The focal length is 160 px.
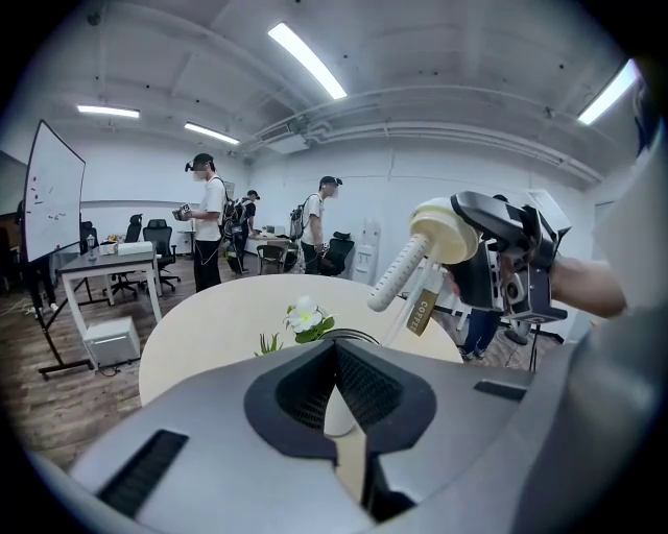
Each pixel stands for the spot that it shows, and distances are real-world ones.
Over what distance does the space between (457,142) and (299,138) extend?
2992mm

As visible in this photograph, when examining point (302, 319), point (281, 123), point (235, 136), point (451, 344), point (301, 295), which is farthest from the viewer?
point (235, 136)

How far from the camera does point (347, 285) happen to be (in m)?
0.88

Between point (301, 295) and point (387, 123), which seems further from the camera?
point (387, 123)

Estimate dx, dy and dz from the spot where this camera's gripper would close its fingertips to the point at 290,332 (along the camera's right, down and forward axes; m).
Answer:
(-0.134, 0.147, 0.323)

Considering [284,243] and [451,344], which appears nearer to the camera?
[451,344]

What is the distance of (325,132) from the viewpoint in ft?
8.24

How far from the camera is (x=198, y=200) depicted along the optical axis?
3195 mm

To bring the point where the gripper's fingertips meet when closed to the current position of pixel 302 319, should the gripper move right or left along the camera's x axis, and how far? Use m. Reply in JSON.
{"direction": "left", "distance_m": 0.069}

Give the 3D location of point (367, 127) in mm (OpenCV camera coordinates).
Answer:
(582, -2317, 2138)

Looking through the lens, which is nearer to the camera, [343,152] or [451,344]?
[451,344]

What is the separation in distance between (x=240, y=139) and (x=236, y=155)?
1.01m

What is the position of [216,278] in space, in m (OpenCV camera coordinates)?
(-1.291, 0.162, 1.505)

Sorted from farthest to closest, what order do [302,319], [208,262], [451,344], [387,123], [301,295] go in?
[387,123] > [208,262] > [301,295] > [451,344] > [302,319]

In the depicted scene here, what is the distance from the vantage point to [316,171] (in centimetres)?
319.5

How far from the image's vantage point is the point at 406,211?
2421 mm

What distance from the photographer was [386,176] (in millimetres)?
2520

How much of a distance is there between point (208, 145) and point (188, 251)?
9.341ft

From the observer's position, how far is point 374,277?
107.71 inches

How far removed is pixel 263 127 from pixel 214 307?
4206 millimetres

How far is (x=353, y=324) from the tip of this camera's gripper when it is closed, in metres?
0.43

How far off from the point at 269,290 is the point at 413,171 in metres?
2.87

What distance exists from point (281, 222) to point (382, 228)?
245.4cm

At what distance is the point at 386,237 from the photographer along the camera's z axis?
260.3cm

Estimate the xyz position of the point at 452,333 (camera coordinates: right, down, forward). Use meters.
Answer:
(1.521, 0.884, 1.640)

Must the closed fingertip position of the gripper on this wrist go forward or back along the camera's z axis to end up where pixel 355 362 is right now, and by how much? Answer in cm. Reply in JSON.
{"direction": "back", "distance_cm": 2.9}

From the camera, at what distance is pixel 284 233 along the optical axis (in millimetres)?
3666
